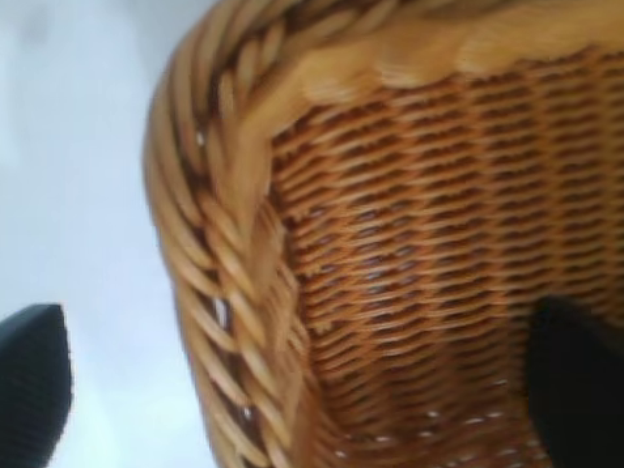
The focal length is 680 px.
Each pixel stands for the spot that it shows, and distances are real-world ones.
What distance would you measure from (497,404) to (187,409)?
0.107m

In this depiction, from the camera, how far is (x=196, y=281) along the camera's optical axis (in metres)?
0.118

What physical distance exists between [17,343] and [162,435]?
0.455 ft

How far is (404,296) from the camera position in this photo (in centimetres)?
21.8

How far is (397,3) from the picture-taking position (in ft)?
0.400

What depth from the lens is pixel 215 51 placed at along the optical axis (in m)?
0.115

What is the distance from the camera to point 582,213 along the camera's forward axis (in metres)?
0.224

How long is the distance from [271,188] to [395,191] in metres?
0.038

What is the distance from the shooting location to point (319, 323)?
8.38 inches

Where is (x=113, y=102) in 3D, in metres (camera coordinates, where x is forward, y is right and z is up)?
(0.198, -0.059, 0.039)

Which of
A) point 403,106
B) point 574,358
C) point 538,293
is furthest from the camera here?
point 538,293

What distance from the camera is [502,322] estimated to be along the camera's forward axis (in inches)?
9.05

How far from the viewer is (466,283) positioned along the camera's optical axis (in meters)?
0.222

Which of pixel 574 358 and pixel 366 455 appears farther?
pixel 366 455

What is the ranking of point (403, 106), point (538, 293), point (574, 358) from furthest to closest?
point (538, 293) > point (403, 106) > point (574, 358)

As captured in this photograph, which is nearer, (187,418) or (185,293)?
(185,293)

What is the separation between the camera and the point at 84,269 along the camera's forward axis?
21.0 centimetres

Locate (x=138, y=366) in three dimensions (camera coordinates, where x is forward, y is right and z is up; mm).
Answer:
(222, -57, -43)

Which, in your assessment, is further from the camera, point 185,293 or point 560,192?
point 560,192

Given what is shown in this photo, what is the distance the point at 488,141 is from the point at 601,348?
0.117 meters

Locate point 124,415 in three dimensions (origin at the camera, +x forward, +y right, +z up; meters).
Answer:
(0.226, -0.062, -0.060)

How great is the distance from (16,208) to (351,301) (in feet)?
0.343
